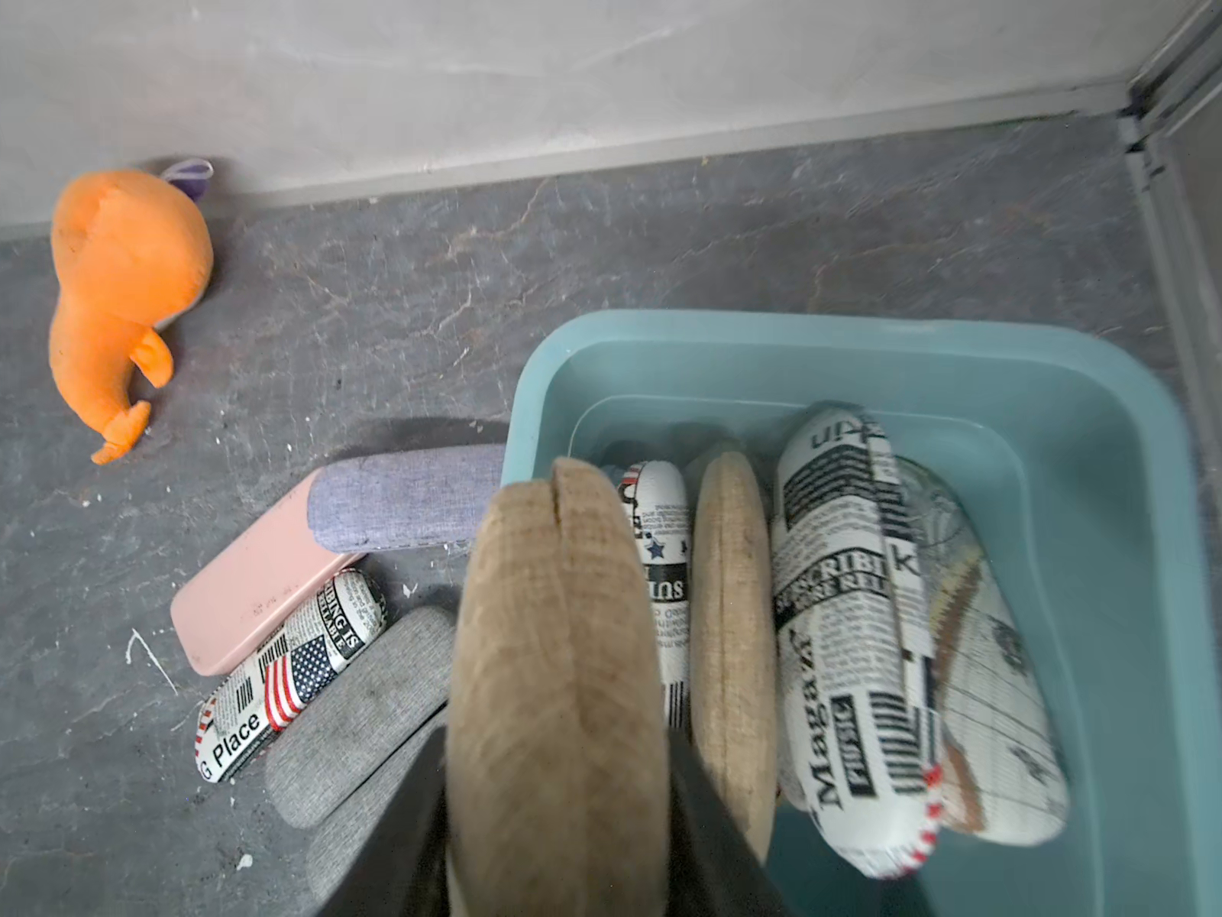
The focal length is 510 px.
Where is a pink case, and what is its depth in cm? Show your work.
Pixel: (274, 568)
Edge pixels: (232, 542), (292, 611)
Size in pixels = sqrt((292 - 232)^2 + (611 - 542)^2) = 91 px
Real size: about 7.0 cm
Depth = focal length * real size / size in pixels = 510 * 7.0 / 91 = 39.2 cm
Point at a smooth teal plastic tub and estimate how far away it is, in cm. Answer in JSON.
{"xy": [1048, 428], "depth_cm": 19.6}
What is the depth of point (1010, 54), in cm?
36.9
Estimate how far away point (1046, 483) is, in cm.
20.2
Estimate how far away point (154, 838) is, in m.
0.380
